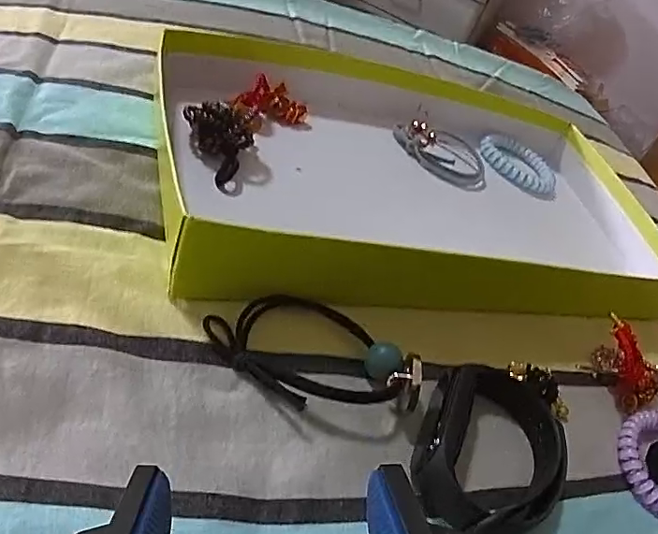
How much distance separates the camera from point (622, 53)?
1.513 m

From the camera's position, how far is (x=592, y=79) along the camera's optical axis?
1591mm

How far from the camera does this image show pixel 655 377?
241mm

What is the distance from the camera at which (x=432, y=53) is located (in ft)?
1.521

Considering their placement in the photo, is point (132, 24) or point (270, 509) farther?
point (132, 24)

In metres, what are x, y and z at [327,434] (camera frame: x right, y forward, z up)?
(0.000, 0.171, -0.051)

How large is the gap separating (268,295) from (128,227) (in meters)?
0.057

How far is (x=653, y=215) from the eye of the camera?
41.4cm

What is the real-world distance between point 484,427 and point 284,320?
3.22 inches

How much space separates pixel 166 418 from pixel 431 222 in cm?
16.2

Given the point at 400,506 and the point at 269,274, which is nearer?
the point at 400,506

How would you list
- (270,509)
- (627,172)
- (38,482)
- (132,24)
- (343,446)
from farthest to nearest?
(627,172), (132,24), (343,446), (270,509), (38,482)

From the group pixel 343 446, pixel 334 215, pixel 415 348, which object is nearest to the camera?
pixel 343 446

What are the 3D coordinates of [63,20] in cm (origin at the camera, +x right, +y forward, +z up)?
(-15.8, 30.4, 15.7)

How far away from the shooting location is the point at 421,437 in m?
0.179

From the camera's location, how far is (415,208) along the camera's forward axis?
10.70 inches

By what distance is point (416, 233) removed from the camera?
10.21 inches

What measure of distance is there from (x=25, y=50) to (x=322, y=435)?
25.2cm

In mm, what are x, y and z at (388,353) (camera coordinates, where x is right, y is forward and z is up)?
(20, 190, -29)

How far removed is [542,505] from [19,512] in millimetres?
155

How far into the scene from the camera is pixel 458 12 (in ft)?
4.139

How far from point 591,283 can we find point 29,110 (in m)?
0.263

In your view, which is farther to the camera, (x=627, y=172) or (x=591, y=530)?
(x=627, y=172)
